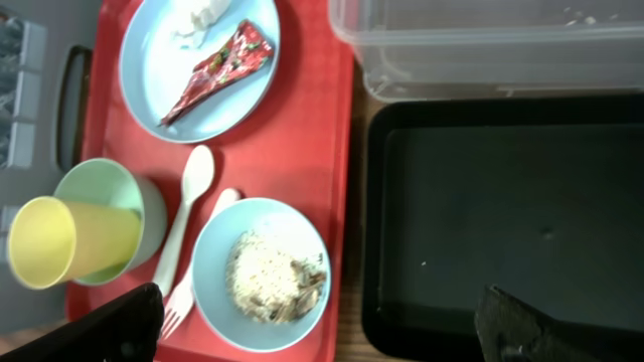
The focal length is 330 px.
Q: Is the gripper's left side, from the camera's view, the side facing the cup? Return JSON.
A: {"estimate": "yes"}
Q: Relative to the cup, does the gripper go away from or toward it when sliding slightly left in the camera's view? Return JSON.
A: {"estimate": "toward"}
